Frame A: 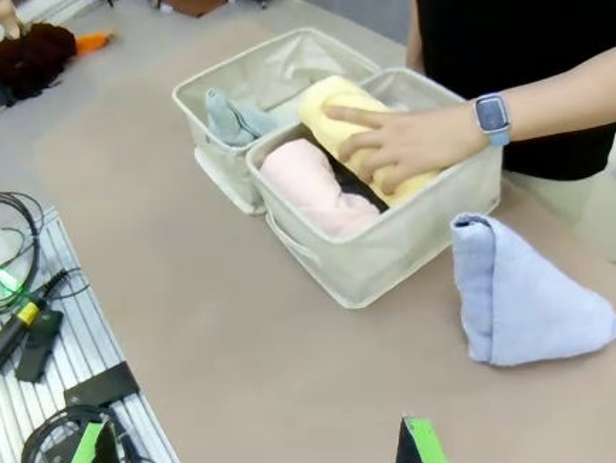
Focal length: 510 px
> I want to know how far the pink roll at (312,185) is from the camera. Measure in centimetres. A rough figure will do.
approximately 65 cm
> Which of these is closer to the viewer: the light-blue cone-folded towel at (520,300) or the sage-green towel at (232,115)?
the light-blue cone-folded towel
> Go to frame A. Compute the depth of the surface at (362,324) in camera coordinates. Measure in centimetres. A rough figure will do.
approximately 64 cm
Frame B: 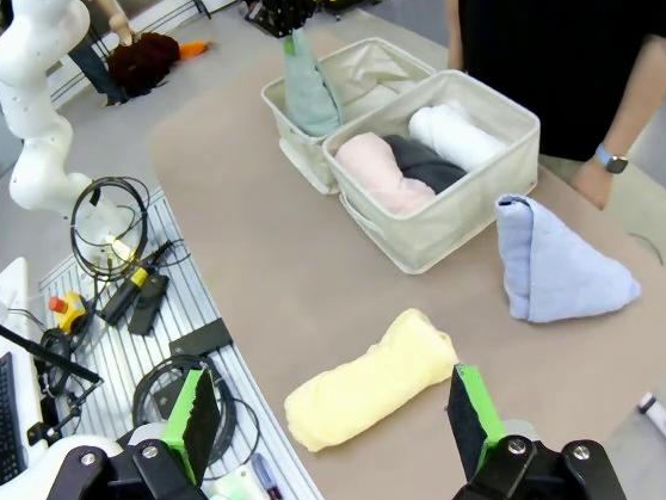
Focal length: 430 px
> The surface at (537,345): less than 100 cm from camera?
yes
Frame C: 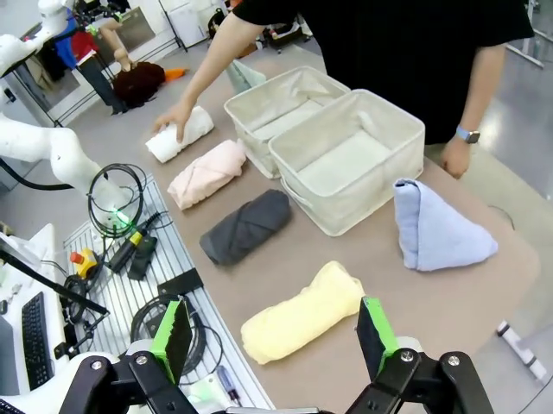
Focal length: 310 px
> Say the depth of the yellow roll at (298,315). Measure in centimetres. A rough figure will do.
approximately 50 cm
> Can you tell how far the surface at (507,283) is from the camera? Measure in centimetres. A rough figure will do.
approximately 48 cm
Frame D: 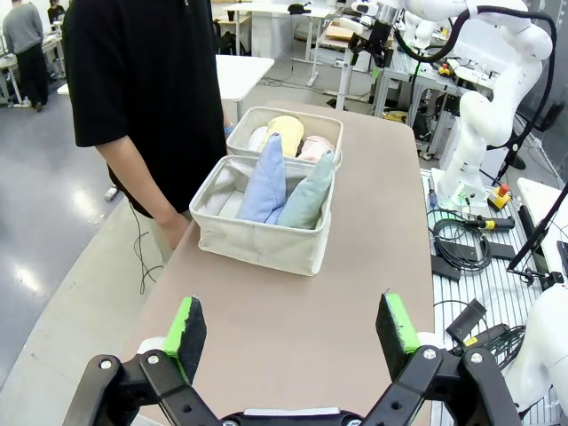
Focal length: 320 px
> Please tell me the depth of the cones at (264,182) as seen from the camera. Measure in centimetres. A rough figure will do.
approximately 67 cm
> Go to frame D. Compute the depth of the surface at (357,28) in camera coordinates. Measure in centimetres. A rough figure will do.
approximately 69 cm
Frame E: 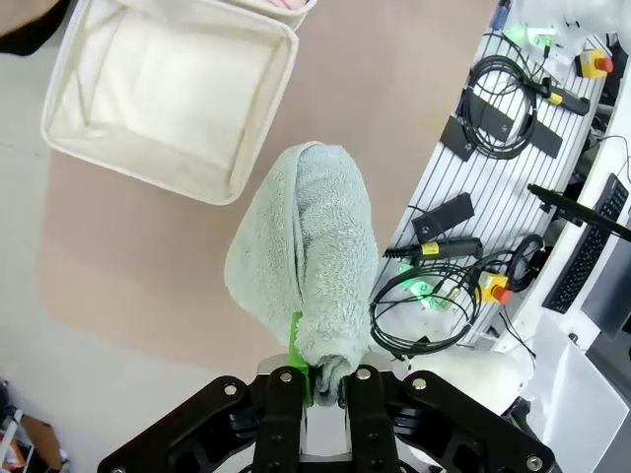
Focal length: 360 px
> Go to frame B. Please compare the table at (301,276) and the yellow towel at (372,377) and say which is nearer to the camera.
the yellow towel
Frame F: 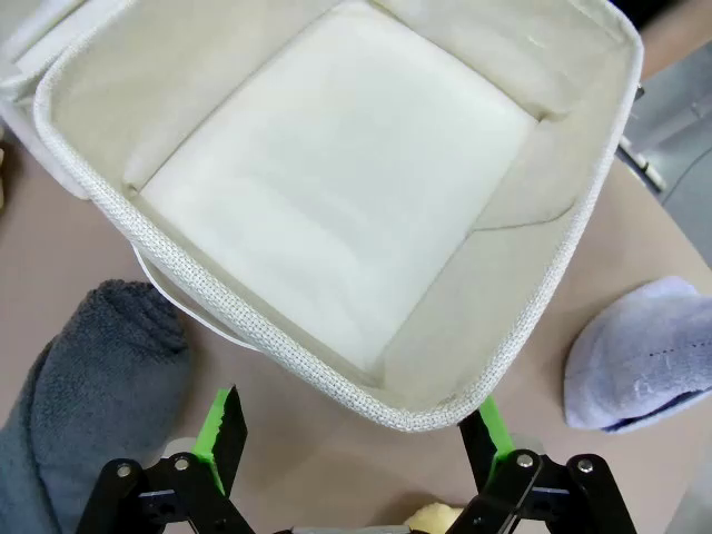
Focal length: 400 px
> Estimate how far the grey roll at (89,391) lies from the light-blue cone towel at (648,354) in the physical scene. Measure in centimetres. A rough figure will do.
approximately 28 cm
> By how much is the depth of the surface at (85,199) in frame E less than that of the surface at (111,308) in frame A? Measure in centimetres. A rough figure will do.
23 cm
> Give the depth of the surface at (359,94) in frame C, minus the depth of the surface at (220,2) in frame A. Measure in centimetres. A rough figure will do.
-252 cm
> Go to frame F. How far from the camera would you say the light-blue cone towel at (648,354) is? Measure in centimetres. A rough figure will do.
approximately 17 cm
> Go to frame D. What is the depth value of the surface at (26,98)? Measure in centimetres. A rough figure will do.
approximately 325 cm
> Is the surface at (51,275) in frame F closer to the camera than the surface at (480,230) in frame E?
yes
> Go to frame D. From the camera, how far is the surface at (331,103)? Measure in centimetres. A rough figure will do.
approximately 339 cm
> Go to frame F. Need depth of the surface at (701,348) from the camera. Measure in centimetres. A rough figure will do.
approximately 14 cm
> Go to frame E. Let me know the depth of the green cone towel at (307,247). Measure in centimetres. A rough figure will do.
approximately 16 cm
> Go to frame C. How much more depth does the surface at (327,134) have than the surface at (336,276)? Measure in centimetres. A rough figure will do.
approximately 23 cm
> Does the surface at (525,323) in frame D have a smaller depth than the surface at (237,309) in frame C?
no
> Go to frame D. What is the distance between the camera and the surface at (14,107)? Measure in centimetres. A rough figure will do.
approximately 328 cm
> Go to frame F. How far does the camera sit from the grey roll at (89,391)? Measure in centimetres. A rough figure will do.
approximately 16 cm
